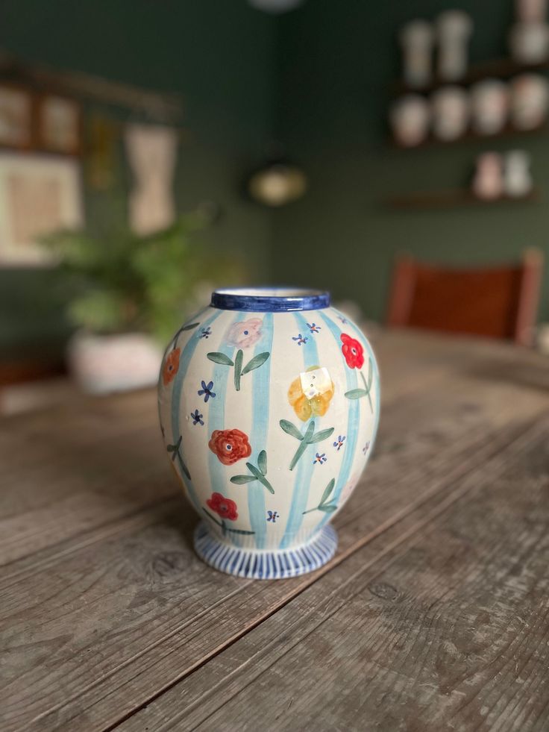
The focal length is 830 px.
[INFO] the wooden shelf at (451, 200) size along longest axis: 0.5 m
[INFO] measured depth of the wooden shelf at (451, 200): 2.5 m
[INFO] closer one (the blue and white vase at (268, 425), the green foliage): the blue and white vase
[INFO] the blue and white vase at (268, 425) width, estimated: 0.2 m
